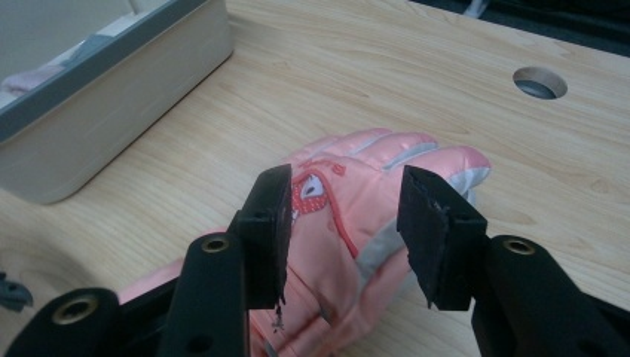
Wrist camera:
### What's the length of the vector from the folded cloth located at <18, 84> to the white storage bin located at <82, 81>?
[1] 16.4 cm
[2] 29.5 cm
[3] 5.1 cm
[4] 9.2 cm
4

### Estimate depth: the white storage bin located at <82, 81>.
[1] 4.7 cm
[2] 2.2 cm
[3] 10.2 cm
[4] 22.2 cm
4

